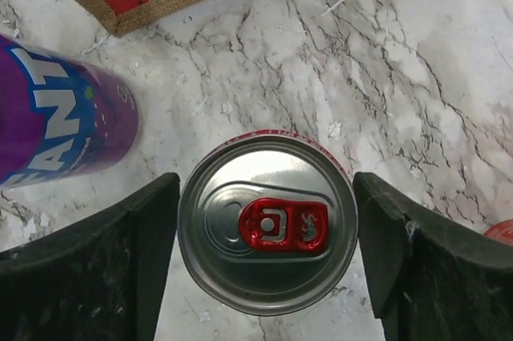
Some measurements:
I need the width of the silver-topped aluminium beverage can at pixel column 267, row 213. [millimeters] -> Approx. 51 mm.
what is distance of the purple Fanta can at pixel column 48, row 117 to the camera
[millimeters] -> Approx. 150 mm.
